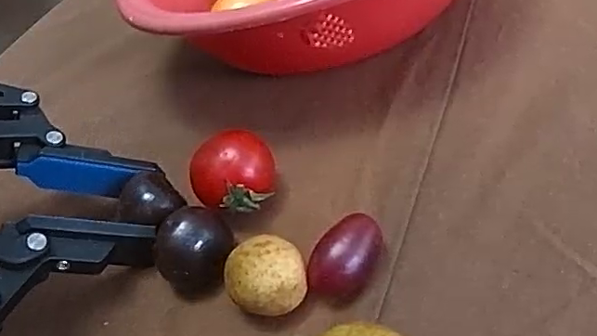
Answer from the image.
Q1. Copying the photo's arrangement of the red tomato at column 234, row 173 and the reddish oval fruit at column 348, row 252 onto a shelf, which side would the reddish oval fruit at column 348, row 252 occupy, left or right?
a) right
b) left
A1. a) right

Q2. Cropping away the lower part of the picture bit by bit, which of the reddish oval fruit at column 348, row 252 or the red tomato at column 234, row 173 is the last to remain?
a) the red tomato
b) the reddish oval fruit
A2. a) the red tomato

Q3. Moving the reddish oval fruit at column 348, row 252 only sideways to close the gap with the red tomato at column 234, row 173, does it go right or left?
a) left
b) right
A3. a) left

